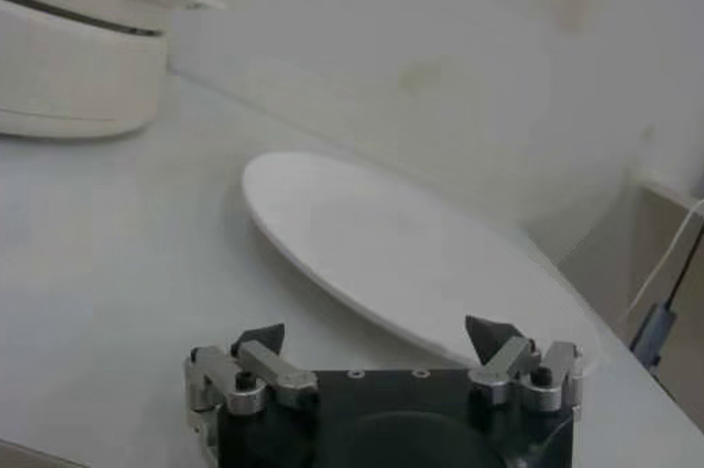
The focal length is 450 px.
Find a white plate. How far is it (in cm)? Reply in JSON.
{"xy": [422, 267], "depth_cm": 39.1}
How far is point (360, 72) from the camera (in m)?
0.666
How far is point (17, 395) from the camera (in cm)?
15.2
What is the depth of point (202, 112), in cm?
55.2
